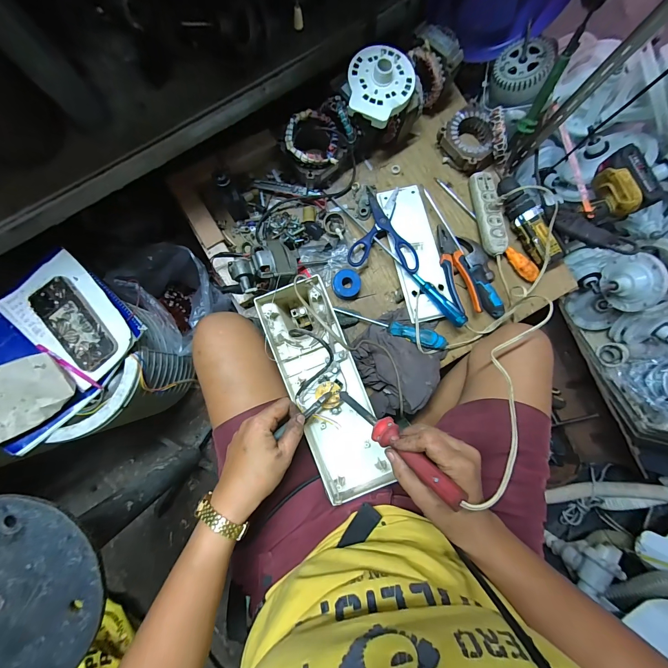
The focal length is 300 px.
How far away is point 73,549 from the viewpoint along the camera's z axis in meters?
0.329

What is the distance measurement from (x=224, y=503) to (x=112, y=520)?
0.325 meters

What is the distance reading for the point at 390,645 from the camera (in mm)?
190

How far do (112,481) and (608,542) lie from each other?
129.4cm

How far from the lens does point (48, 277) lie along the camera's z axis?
542mm

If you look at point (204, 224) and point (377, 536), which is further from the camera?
point (204, 224)

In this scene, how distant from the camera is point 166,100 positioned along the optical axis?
558 millimetres

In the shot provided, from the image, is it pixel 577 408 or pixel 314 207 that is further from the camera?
pixel 577 408

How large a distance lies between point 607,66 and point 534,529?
2.222ft

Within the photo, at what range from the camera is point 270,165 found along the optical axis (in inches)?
25.14

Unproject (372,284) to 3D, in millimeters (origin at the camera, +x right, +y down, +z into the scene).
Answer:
(79, -101, 622)

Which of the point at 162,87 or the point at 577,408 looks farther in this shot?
the point at 577,408

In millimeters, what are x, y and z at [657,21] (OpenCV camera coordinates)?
(415, -402, 388)

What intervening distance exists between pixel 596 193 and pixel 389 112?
43.1 centimetres

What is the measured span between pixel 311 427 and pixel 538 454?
1.122 ft

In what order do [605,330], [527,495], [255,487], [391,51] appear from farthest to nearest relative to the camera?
[605,330], [391,51], [527,495], [255,487]

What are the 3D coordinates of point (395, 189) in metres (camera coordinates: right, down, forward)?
(0.127, -0.301, 0.627)

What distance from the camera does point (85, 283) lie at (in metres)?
0.551

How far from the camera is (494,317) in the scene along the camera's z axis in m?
0.604

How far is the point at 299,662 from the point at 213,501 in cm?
15.3

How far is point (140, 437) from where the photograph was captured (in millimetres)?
870

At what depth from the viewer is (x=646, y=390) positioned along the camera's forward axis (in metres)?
0.742

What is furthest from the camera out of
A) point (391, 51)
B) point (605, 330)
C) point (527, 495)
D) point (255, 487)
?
point (605, 330)
